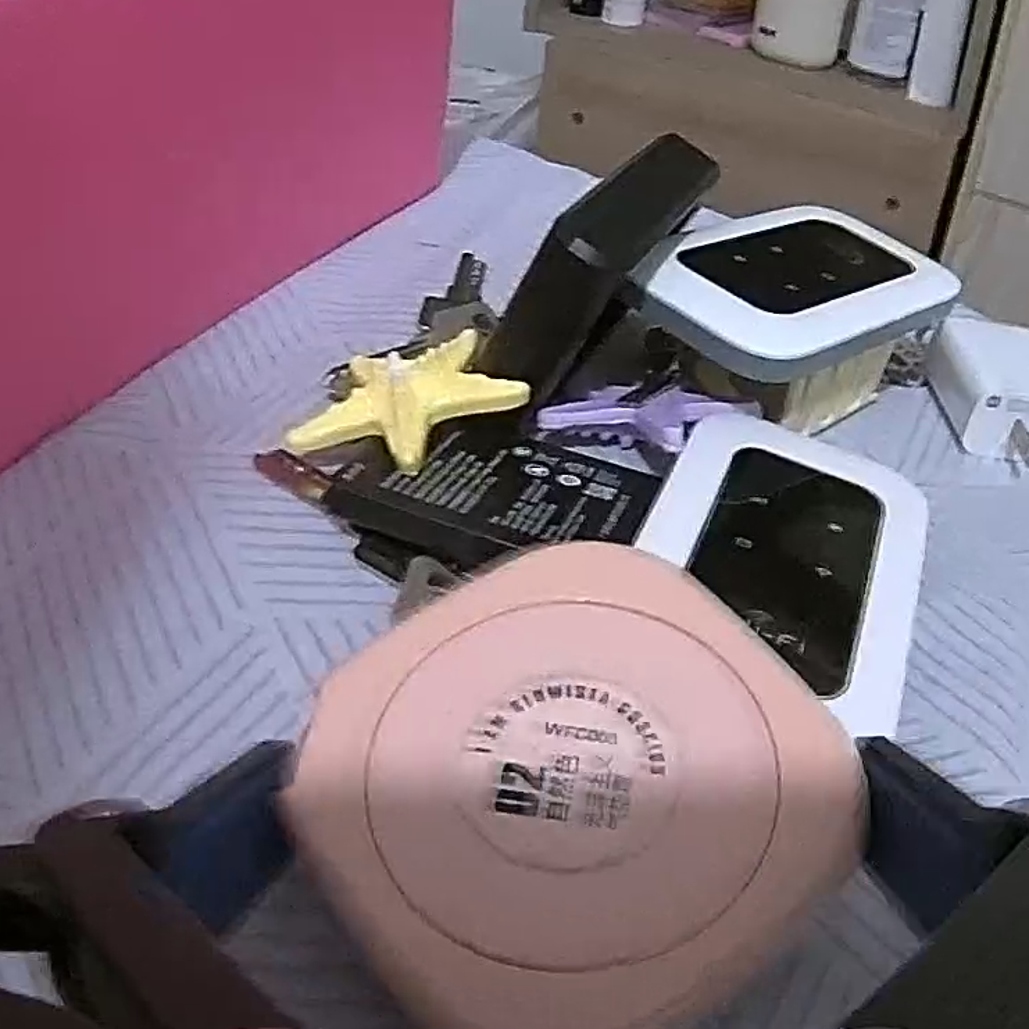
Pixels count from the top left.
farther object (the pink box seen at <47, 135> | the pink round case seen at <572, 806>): pink box
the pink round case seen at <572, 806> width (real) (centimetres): 5.8
